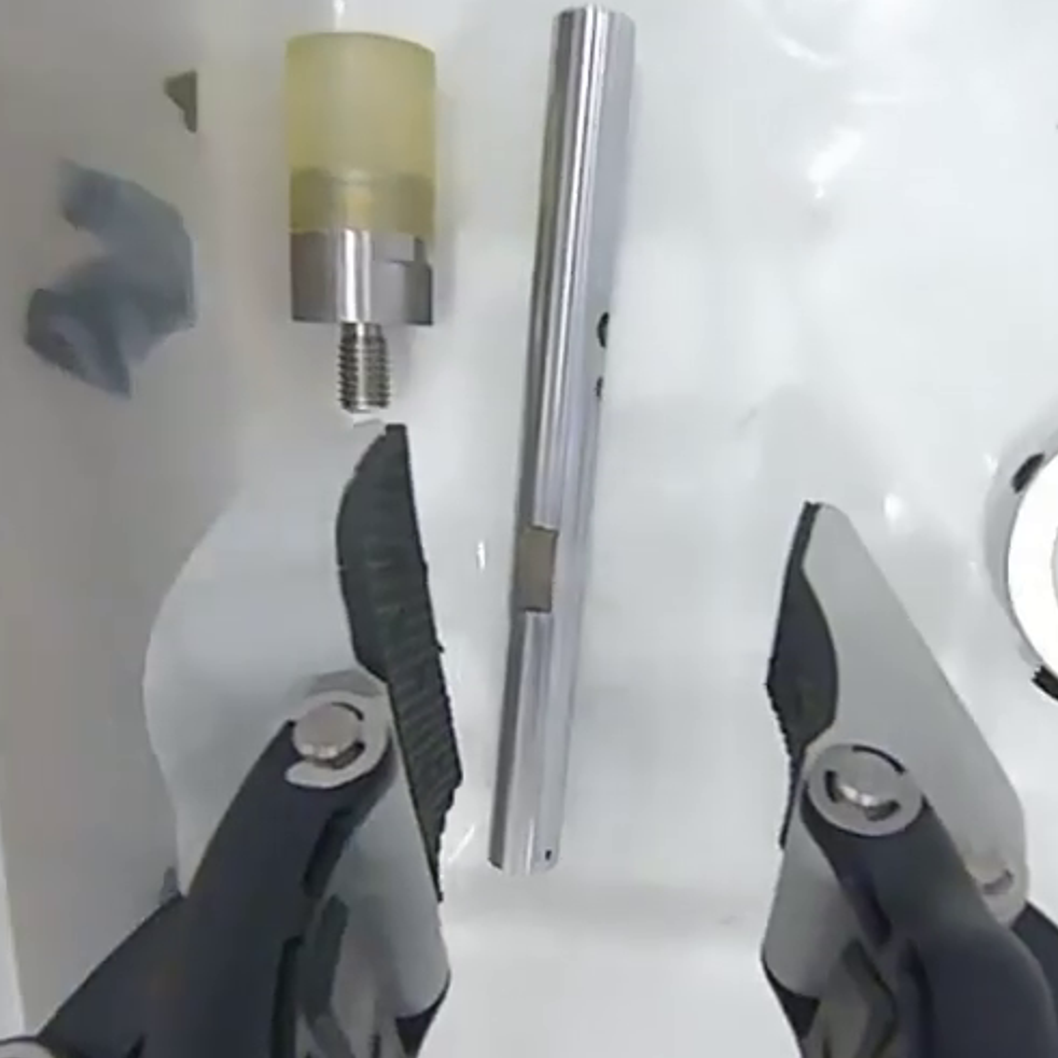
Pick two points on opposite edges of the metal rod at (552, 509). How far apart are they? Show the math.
True span ≈ 15.8 cm
Edges: (520, 872), (598, 9)
Span in the image = √((598 - 520)² + (872 - 9)²) = 867 px
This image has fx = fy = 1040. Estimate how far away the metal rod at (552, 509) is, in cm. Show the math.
Depth = focal length · true span / span in the image = 1040 · 15.8 / 867 = 19.0 cm
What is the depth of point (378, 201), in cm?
16.7
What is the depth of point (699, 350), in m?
0.181
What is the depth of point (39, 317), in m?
0.122
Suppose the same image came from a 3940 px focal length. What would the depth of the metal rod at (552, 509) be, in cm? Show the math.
Depth = focal length · true span / span in the image = 3940 · 15.8 / 867 = 71.8 cm
